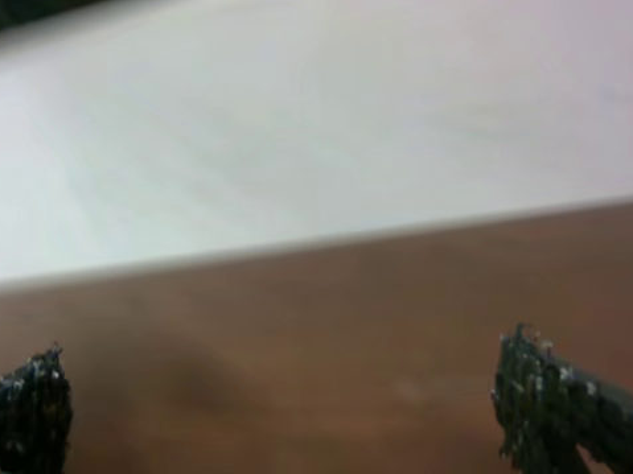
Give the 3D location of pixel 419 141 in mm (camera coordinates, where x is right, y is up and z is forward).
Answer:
(134, 125, 580)

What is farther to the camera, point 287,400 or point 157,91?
point 157,91

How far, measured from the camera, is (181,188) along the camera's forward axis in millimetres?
616

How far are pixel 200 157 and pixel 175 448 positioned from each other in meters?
0.391

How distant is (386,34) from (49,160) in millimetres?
510

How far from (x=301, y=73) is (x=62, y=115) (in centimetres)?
34.9

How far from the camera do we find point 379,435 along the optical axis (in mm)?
318

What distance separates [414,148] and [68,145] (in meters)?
0.496

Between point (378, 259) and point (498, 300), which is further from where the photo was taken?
point (378, 259)

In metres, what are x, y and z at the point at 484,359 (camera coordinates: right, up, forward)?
(0.137, -0.102, 0.370)

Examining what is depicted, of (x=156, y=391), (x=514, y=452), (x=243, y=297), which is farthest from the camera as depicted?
(x=243, y=297)

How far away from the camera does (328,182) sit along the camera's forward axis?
23.83 inches

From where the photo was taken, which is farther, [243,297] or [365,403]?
[243,297]

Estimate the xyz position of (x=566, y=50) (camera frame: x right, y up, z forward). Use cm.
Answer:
(29.4, 22.1, 53.5)

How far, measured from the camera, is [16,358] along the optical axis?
48.3 centimetres

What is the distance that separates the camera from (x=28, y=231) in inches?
25.91

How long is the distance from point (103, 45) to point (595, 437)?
63.9cm

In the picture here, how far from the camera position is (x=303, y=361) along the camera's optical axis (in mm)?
403

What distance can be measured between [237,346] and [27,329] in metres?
0.327

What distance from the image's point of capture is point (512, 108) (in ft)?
1.842

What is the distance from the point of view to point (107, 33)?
533 mm

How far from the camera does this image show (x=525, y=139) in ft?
1.888

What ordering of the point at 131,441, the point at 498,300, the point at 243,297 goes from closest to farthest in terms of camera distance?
the point at 131,441, the point at 498,300, the point at 243,297
